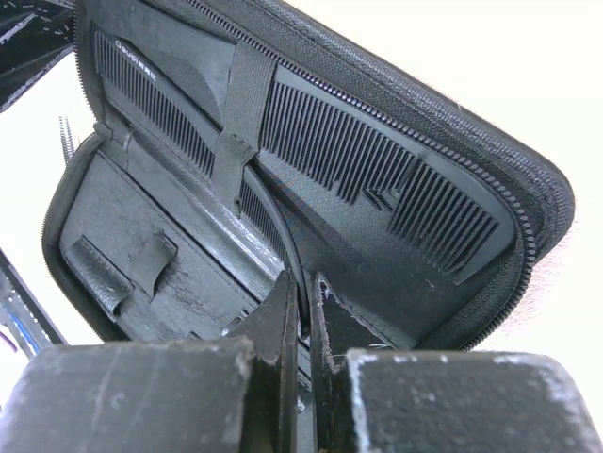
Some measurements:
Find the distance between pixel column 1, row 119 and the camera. Pixel column 1, row 119 sits about 0.312 meters away.
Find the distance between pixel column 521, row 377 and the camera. Pixel column 521, row 377 sits about 0.032 meters away.
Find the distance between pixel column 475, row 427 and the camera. Pixel column 475, row 427 sits about 0.029 meters away.
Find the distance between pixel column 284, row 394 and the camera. Pixel column 284, row 394 sits about 0.052 meters away.
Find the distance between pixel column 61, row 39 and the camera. Pixel column 61, row 39 sits about 0.174 meters away.
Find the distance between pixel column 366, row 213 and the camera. Pixel column 366, row 213 sits about 0.125 meters away.
